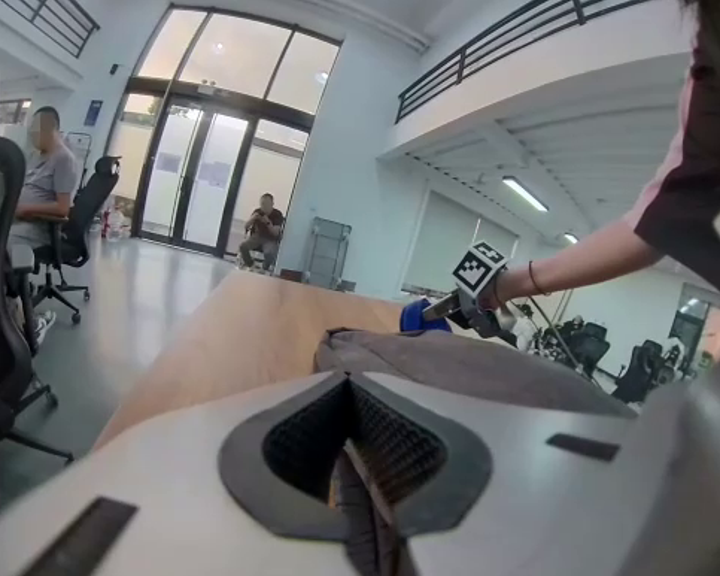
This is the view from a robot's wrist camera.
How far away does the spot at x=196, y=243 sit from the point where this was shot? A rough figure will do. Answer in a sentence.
The camera is 324 centimeters from the spot at x=196, y=243.
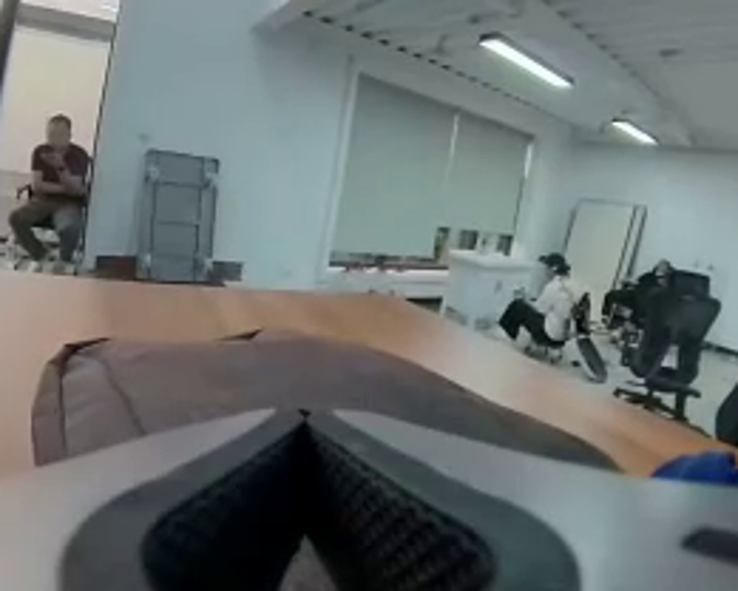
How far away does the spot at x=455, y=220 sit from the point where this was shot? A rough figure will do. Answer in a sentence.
The camera is 549 centimeters from the spot at x=455, y=220.
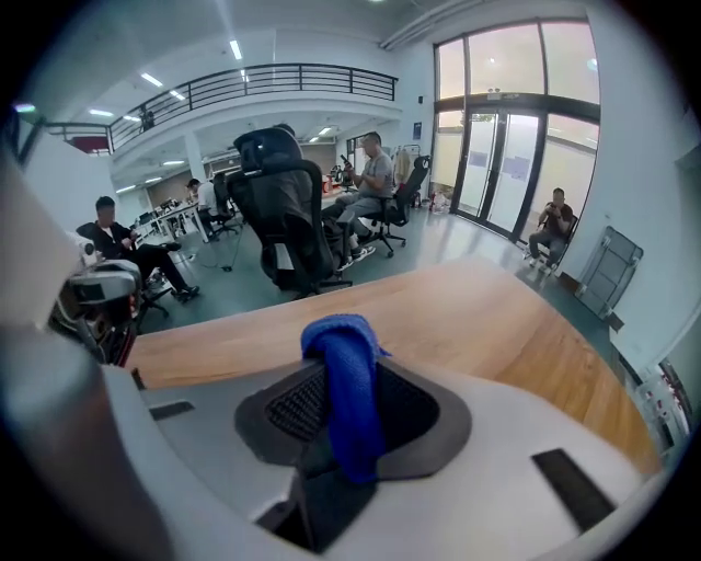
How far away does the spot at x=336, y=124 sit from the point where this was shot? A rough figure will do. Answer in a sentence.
The camera is 452 centimeters from the spot at x=336, y=124.
